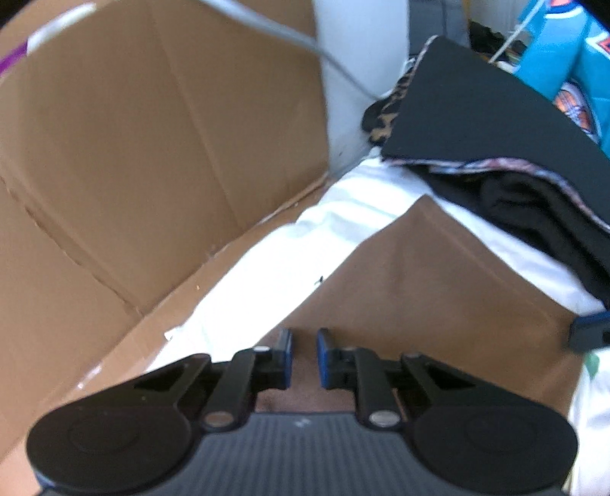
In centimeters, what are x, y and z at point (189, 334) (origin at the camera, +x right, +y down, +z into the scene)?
(-8.1, 4.9, 18.6)

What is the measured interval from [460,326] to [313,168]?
0.167m

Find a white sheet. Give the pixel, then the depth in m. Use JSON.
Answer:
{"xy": [282, 260], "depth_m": 0.197}

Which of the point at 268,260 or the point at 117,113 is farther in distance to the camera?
the point at 268,260

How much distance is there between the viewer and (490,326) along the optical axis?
14.4 cm

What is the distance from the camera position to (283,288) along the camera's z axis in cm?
18.4

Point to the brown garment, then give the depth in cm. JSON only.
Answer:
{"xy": [438, 289], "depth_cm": 16.6}

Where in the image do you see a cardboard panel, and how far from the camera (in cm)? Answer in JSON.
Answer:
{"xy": [152, 152], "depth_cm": 13.0}

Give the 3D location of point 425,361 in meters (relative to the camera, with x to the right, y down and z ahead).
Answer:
(0.042, 0.033, 0.086)

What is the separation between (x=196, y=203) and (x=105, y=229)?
0.202 feet

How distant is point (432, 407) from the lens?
5.9cm

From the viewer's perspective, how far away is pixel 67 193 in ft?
0.349

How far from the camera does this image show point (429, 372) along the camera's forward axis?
81mm

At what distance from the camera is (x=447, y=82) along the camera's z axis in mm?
177

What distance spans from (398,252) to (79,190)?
0.201 meters

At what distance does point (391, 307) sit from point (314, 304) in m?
0.048

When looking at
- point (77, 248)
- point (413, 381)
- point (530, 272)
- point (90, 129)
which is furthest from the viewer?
point (530, 272)

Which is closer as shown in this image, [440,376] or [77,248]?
[440,376]

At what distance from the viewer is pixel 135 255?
0.155 meters

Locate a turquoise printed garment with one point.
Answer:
(572, 72)

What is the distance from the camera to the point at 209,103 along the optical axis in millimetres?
135
